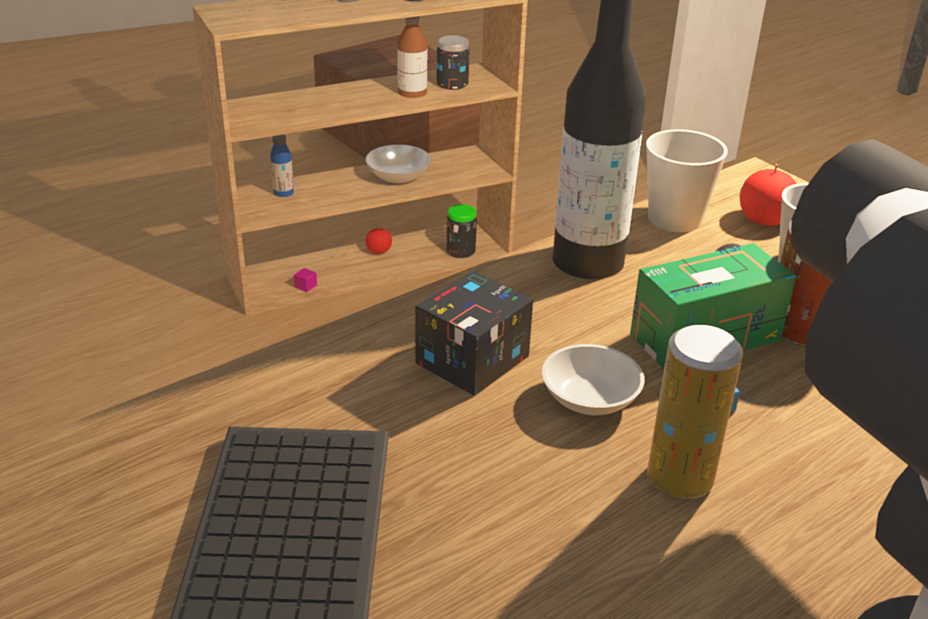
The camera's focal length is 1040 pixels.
<question>From the camera's point of view, which is nearer: pixel [712, 242] or the box located at [473, 332]? Tell me briefly.</question>
<answer>The box located at [473, 332] is in front.</answer>
<question>Of the can located at [693, 410] and the cup located at [681, 181], is the latter farther from the camera?</question>
<answer>Yes.</answer>
<question>distance from camera to pixel [676, 477]? Tell me briefly.</question>
<answer>It's roughly 0.796 metres from the lens.</answer>
<question>Which of the two, pixel [304, 297] or the bowl located at [592, 378], is further from the camera? Tell me briefly.</question>
<answer>My answer is pixel [304, 297].</answer>
<question>What's the distance to pixel [577, 18] from the camera position? Tell me briefly.</question>
<answer>About 4.028 metres from the camera.</answer>
<question>What's the depth to pixel [926, 388]? Tell me briefly.</question>
<answer>Its depth is about 0.417 metres.</answer>
<question>the depth at pixel [612, 279]? Tell me briefly.</question>
<answer>That's 1.068 metres.</answer>
